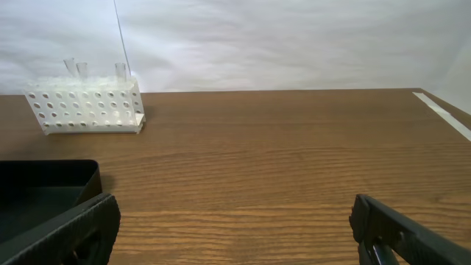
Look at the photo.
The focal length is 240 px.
> The rack at (85, 107) closer than 900 mm to the fingertips?
A: No
B: Yes
B
> Fingertips to the tray at (37, 195), what's the distance?
A: 179 mm
B: 91 mm
C: 352 mm
D: 47 mm
C
